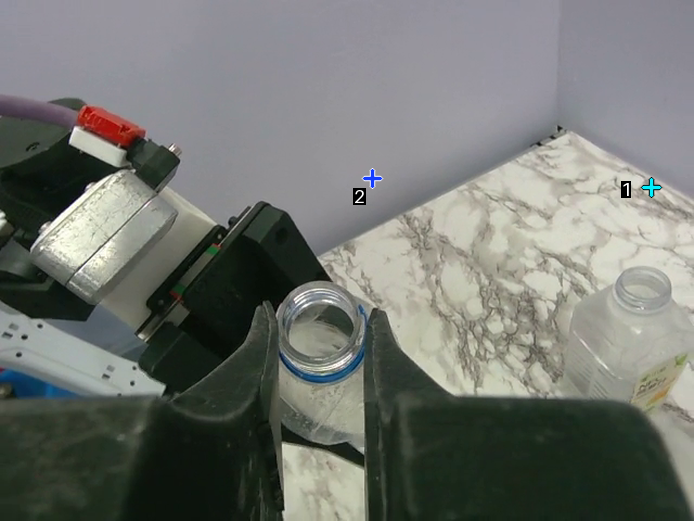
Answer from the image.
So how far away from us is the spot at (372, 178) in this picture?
Depth: 30.5 inches.
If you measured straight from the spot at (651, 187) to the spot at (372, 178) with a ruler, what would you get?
approx 17.7 inches
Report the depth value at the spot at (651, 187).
Around 26.0 inches.
